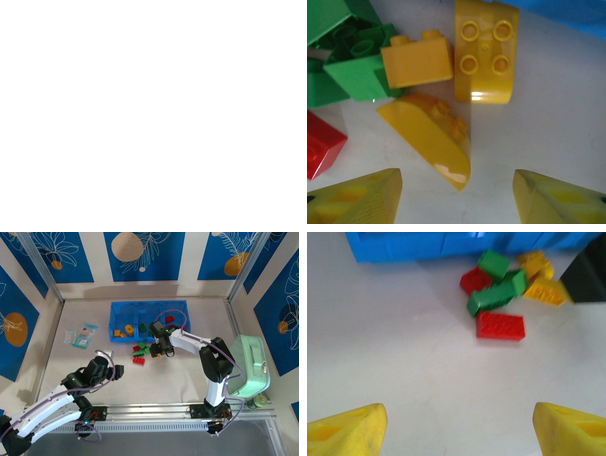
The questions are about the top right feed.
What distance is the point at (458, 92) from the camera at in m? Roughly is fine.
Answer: 0.10 m
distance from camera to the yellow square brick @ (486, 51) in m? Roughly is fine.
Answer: 0.09 m
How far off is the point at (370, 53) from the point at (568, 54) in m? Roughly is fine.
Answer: 0.11 m
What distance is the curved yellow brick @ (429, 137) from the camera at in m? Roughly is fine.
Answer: 0.09 m
